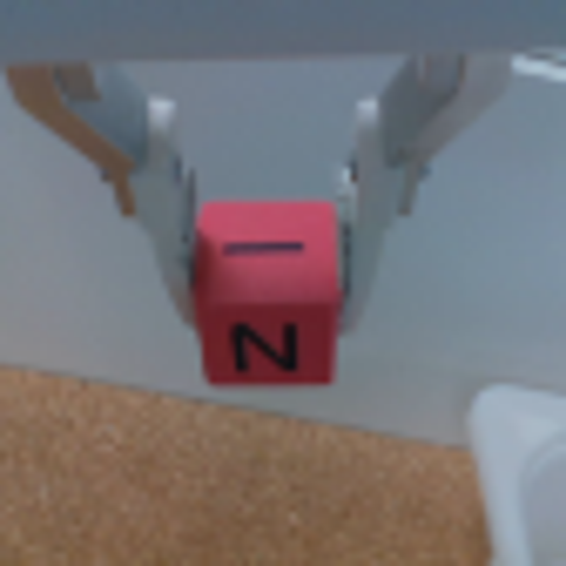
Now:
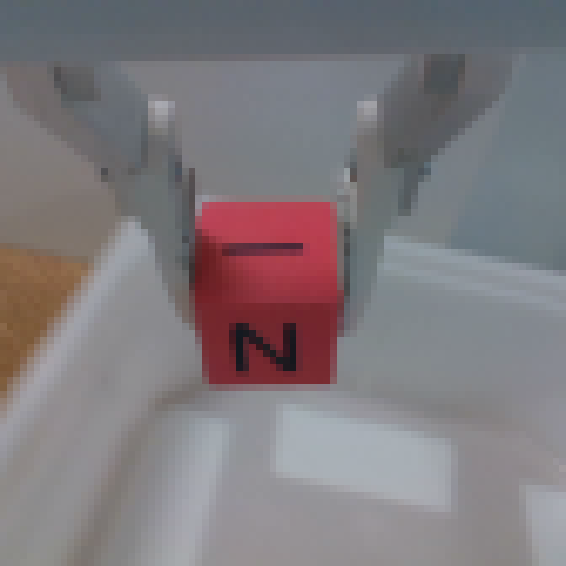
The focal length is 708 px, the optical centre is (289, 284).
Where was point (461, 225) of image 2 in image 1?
out of view
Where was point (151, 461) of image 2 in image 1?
out of view
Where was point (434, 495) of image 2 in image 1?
out of view
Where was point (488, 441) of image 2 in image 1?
out of view
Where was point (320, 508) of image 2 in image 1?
out of view
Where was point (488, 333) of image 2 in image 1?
out of view
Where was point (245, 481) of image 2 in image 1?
out of view
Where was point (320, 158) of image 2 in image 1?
out of view
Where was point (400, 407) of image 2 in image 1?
out of view
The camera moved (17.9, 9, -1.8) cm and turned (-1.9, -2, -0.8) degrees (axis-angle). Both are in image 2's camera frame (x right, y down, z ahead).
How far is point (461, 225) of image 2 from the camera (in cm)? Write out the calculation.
Same point in image 1: out of view, so can't triangulate
Depth ~ 44.9 cm
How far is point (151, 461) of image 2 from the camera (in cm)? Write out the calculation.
Same point in image 1: out of view, so can't triangulate
Depth ~ 35.5 cm
